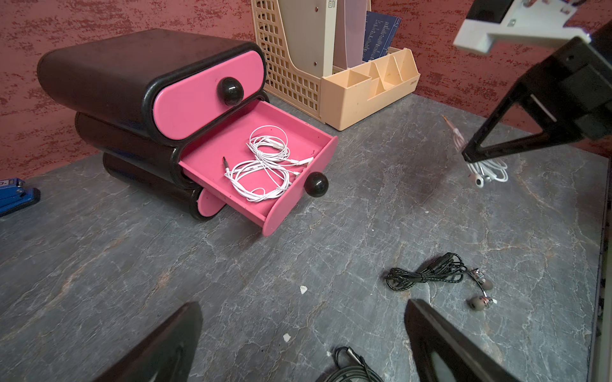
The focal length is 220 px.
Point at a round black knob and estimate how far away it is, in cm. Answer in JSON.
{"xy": [230, 92], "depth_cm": 24.8}
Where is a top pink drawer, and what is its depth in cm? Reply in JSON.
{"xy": [188, 105], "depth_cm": 22.7}
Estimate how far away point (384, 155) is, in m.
0.428
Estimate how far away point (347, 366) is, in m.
0.201
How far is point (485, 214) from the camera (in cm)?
32.7
